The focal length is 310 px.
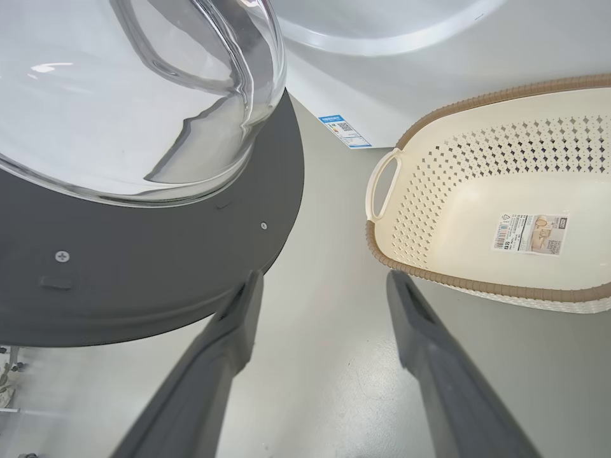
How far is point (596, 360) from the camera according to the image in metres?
0.304

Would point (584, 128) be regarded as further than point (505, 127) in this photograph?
No

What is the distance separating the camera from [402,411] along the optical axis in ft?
1.363

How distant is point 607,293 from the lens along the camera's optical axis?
0.220 metres

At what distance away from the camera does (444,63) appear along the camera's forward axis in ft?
1.166

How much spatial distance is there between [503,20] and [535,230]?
0.249 m

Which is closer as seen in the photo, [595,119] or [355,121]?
[595,119]

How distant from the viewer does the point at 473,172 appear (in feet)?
1.516

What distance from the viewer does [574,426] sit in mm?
296

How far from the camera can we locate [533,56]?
0.295 meters

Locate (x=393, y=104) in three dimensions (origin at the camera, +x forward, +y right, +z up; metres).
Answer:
(0.477, 0.137, 0.194)

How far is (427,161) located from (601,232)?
22.2 centimetres

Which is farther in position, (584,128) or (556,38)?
(584,128)

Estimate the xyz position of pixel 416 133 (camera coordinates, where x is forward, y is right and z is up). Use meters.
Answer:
(0.432, 0.156, 0.135)

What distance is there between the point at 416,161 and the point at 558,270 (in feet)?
0.729

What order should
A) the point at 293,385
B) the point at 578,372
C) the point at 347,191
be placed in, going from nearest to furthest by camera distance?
the point at 578,372 < the point at 293,385 < the point at 347,191

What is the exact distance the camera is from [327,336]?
557 millimetres

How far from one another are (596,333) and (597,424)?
89 mm

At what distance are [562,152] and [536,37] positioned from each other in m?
0.159

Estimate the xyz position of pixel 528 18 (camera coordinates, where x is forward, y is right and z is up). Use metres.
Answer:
(0.262, 0.199, 0.188)

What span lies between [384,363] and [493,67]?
0.411 m

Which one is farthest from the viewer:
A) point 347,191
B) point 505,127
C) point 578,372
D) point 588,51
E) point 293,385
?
point 347,191

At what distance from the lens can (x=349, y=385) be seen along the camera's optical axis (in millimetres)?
481
